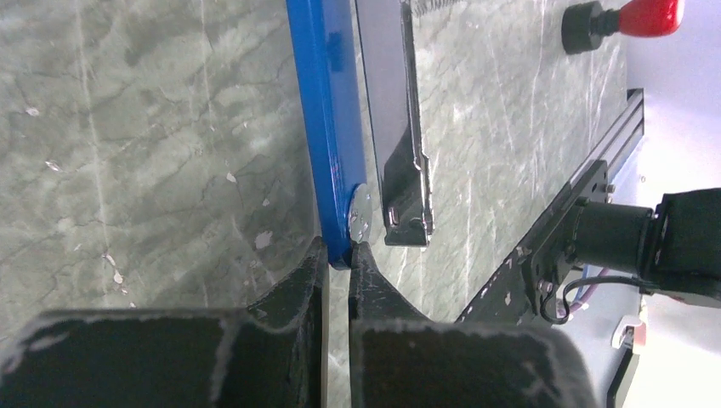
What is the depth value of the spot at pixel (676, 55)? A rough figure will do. Looks like 47 cm.
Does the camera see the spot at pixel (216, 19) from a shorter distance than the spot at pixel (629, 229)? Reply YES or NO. YES
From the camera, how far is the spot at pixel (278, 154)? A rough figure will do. About 15 cm from the camera.
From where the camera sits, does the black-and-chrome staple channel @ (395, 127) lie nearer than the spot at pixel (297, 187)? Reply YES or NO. YES
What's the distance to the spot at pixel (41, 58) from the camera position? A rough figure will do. Looks like 10 cm.
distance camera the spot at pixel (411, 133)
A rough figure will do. Estimated at 13 cm.
